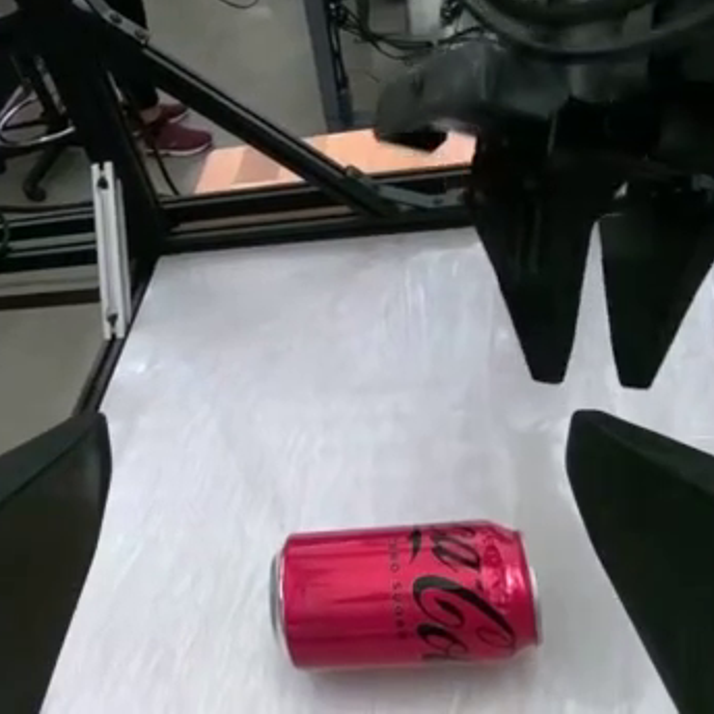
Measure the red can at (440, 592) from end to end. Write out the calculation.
Real size ≈ 12.1 cm
Endpoints: (273, 601), (535, 588)
Size in the image = √((535 - 273)² + (601 - 588)²) = 262 px
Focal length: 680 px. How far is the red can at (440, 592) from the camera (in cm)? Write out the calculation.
Depth = focal length × real size / size in the image = 680 × 12.1 / 262 = 31.4 cm
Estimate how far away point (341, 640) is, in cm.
31.6
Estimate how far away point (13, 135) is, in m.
2.997
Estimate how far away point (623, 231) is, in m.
0.267
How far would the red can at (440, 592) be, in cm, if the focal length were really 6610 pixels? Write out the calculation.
Depth = focal length × real size / size in the image = 6610 × 12.1 / 262 = 305.3 cm
